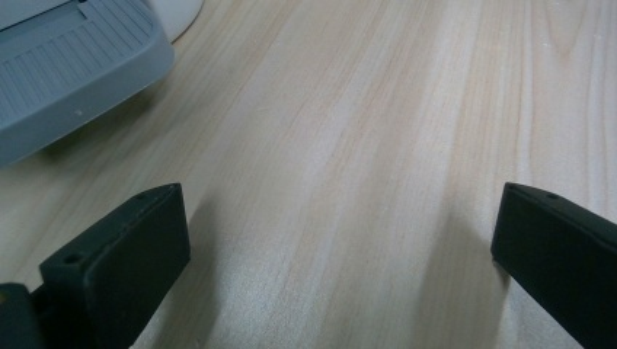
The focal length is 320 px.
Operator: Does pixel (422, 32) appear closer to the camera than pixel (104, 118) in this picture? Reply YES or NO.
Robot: NO
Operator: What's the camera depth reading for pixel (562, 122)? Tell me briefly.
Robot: In this image, the depth of pixel (562, 122) is roughly 12.1 centimetres.
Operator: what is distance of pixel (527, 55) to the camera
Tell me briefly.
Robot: Pixel (527, 55) is at a depth of 13.8 centimetres.
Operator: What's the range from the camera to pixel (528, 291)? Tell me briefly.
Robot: The distance from the camera to pixel (528, 291) is 7.5 centimetres.
